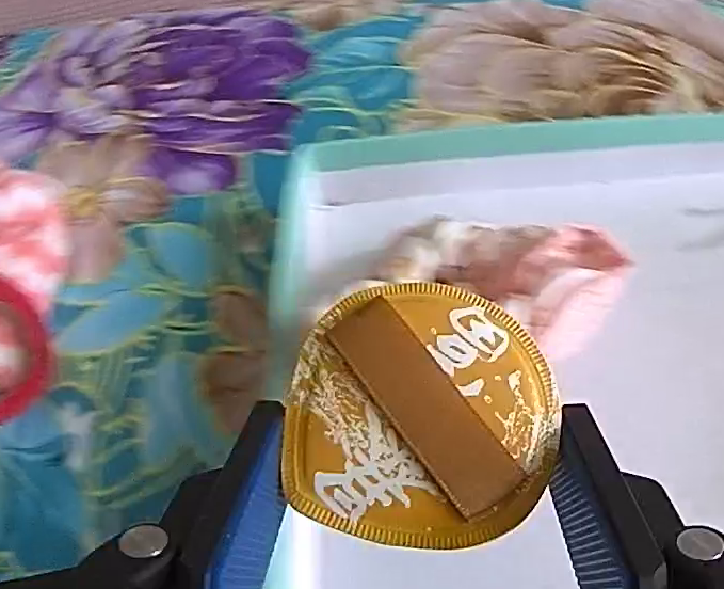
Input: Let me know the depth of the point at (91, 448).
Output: 0.205 m
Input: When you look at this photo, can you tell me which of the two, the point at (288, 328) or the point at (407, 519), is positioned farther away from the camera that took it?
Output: the point at (288, 328)
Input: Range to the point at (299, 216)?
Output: 0.218 m
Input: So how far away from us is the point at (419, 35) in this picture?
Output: 0.312 m
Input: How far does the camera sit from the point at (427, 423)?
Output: 0.109 m
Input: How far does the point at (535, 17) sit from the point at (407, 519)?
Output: 0.292 m
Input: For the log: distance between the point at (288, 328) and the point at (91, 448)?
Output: 0.083 m
